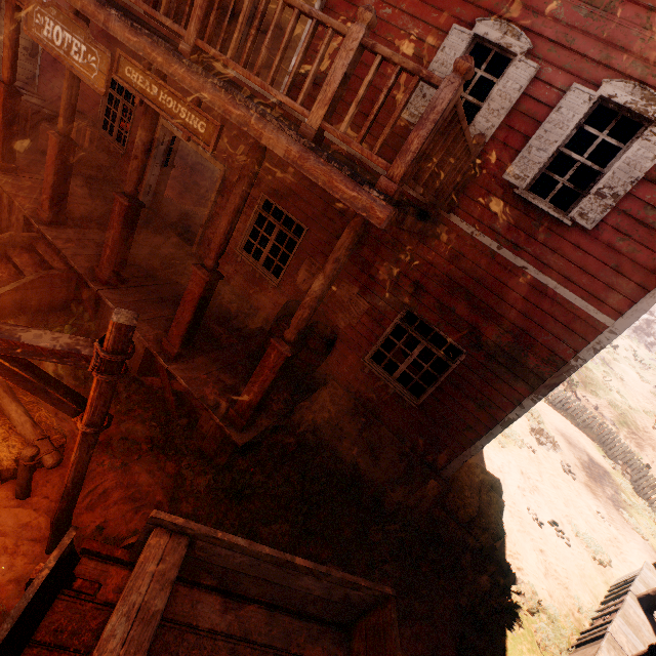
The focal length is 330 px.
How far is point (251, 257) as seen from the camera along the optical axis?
7777 mm

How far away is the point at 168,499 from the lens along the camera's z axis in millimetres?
4660

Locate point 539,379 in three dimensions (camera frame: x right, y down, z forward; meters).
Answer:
(3.53, 0.86, 5.48)

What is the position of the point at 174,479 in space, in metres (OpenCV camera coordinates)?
(-2.30, 2.27, 4.92)

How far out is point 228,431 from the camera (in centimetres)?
489

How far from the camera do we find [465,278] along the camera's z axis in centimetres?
569

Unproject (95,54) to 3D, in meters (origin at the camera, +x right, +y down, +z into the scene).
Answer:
(-2.94, -3.46, 4.15)

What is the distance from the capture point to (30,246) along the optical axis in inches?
241

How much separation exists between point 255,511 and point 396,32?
8.13 metres

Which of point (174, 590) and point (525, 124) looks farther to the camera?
point (525, 124)

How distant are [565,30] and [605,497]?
15024 mm

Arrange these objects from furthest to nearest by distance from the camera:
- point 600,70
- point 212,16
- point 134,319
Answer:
1. point 600,70
2. point 212,16
3. point 134,319

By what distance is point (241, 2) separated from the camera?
6.40 metres

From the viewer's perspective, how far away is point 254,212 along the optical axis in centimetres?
739

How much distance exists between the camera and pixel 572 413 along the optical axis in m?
18.1

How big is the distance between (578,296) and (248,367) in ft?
18.3

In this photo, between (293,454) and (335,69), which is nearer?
(335,69)

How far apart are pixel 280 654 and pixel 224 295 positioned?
6.27 metres

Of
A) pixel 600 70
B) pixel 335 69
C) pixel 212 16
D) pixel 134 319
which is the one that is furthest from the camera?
pixel 600 70

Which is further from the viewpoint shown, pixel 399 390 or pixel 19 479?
pixel 399 390

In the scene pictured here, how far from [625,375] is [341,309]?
89.8 ft

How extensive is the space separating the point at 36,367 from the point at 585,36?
734 cm

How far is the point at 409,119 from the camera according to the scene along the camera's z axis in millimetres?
5539
